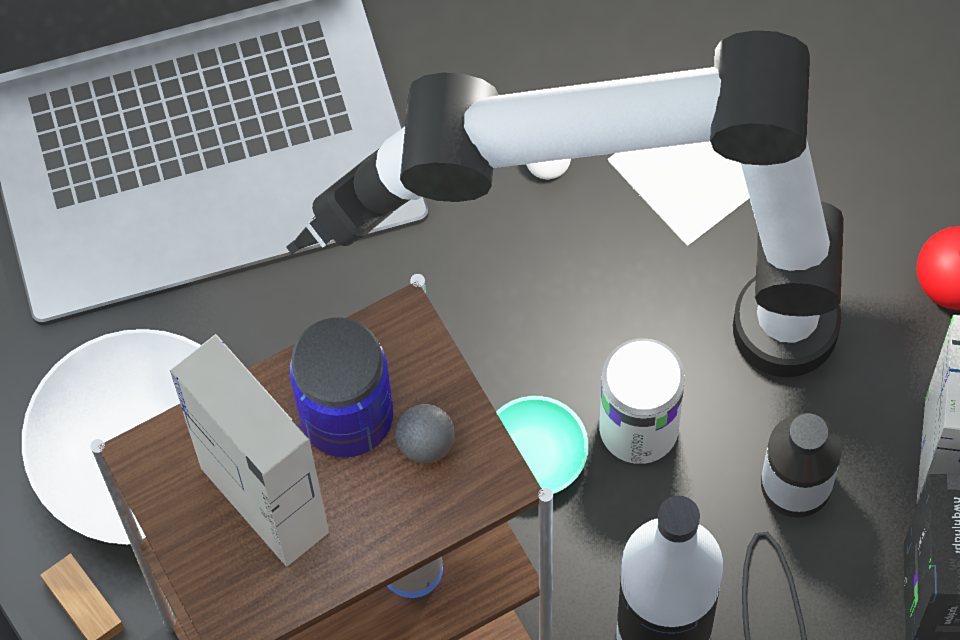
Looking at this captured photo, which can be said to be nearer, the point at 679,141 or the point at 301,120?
the point at 679,141

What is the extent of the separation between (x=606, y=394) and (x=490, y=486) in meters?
0.37

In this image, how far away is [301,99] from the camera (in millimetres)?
2562

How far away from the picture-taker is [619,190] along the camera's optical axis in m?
2.54

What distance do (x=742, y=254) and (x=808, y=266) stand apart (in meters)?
0.21

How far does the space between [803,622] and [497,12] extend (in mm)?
614

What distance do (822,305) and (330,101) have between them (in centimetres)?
49.3

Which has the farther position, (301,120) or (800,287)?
(301,120)

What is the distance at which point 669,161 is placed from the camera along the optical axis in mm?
2543

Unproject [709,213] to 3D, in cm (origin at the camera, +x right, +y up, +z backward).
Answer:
(19.7, 9.1, -252.3)

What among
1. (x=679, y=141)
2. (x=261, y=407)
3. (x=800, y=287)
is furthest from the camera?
(x=800, y=287)

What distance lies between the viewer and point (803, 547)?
2.41 meters

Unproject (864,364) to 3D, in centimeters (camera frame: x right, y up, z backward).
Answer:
(32.2, -3.7, -247.1)

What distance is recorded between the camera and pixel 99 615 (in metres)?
2.38

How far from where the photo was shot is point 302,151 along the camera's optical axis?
254.4 centimetres

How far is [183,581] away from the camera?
6.431 ft

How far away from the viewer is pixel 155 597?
2.30 metres

